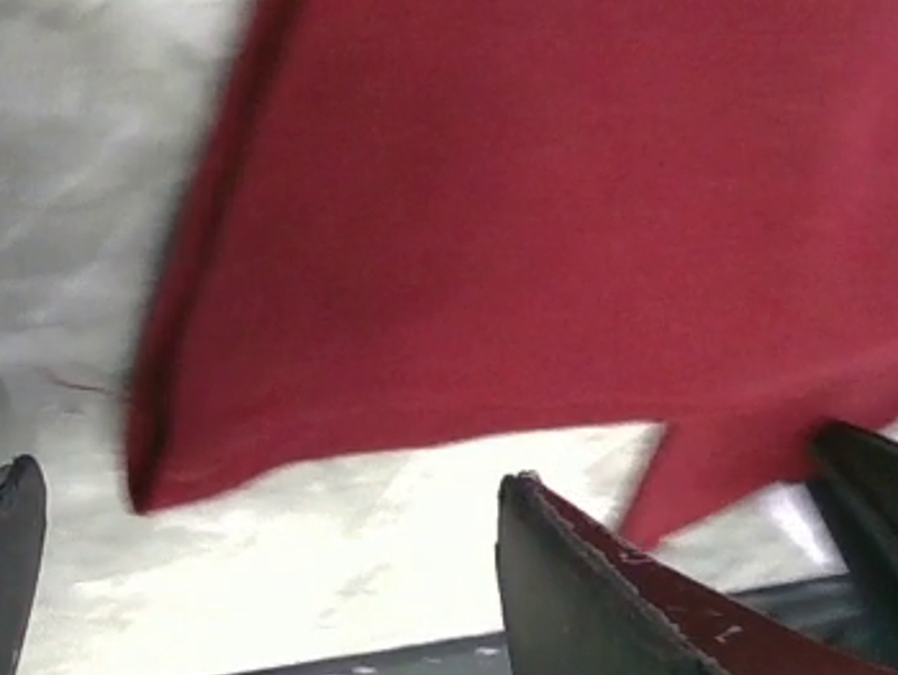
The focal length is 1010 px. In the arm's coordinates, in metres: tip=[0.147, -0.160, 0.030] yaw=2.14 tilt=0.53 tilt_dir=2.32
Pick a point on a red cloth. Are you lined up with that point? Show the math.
Red cloth: pixel (683, 91)
Where the gripper would land: (196, 388)
Error right in the picture ≈ 0.092 m
Error up in the picture ≈ 0.032 m
Picture right, in the arm's axes = (cos(yaw), sin(yaw)) = (cos(2.14), sin(2.14)) = (-0.539, 0.842)
Picture up, in the arm's axes = (-sin(yaw), cos(yaw)) = (-0.842, -0.539)
Move = error right × picture right + error up × picture up = 0.092 × (-0.539, 0.842) + 0.032 × (-0.842, -0.539) = (-0.077, 0.060) m
Goal = tip + move = (0.147, -0.160) + (-0.077, 0.060) = (0.070, -0.100) m
Length of the move = √((-0.077)² + 0.060²) = 0.098 m
Lined up (within 0.02 m)? 0.098 ≥ 0.02, so no
